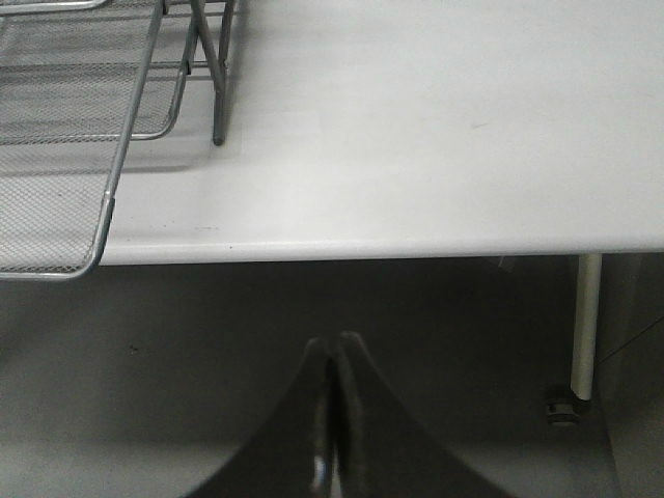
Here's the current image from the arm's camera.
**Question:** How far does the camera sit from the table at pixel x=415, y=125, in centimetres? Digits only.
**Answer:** 48.1

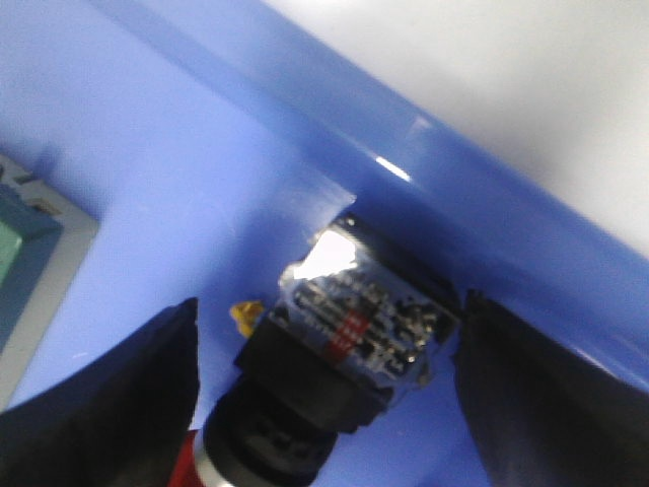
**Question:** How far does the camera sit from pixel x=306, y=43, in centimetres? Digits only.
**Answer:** 9.8

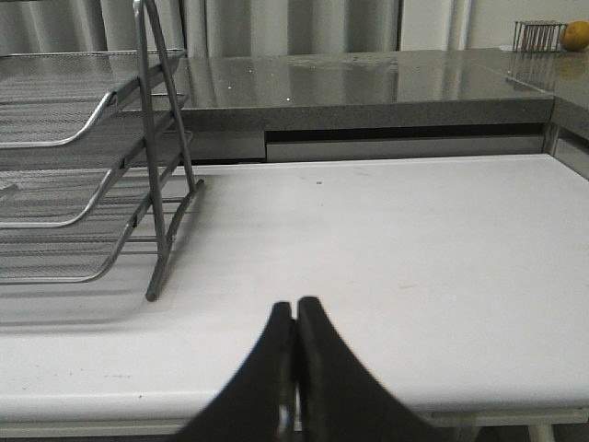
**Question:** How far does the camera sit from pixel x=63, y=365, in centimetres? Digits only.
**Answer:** 36.1

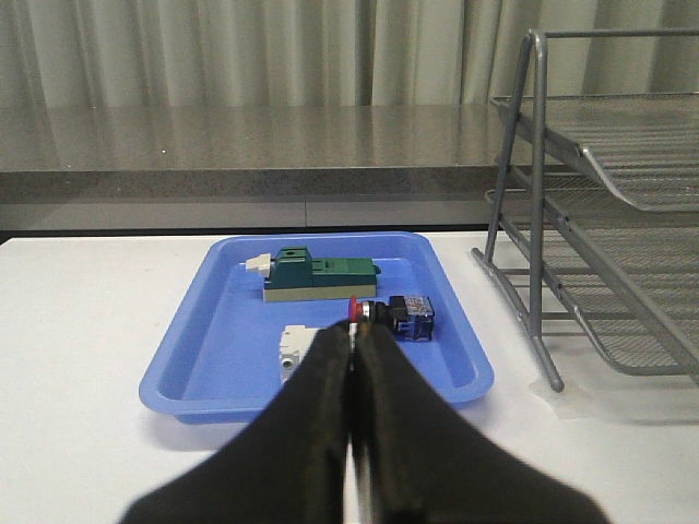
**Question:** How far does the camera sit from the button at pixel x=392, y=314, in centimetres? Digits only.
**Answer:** 48.7

